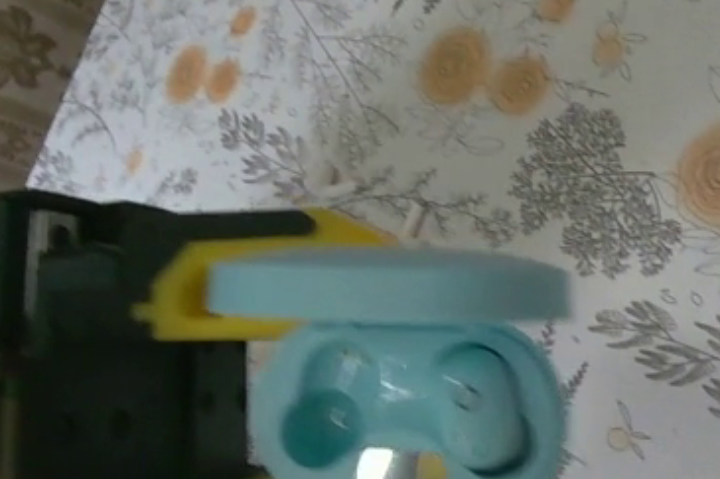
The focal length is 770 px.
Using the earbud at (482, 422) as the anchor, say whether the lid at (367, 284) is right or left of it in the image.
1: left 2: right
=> 1
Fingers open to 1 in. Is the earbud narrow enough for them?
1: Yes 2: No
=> 1
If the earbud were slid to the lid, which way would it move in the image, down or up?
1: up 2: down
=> 1
